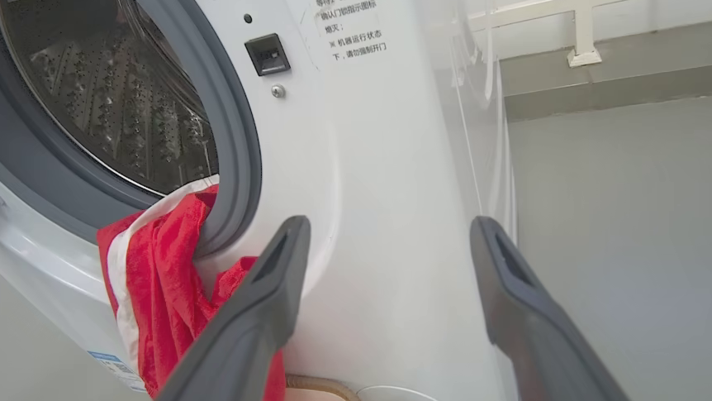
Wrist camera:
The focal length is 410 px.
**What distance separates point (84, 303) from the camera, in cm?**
49.4 centimetres

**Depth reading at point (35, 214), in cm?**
44.0 centimetres

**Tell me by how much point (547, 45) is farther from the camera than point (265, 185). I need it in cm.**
66.1 centimetres

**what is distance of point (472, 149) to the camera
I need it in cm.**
25.8 centimetres

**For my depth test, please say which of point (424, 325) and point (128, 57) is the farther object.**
Point (128, 57)

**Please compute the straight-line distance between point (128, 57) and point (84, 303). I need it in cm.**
36.3 centimetres

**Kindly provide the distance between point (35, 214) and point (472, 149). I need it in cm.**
45.3 centimetres

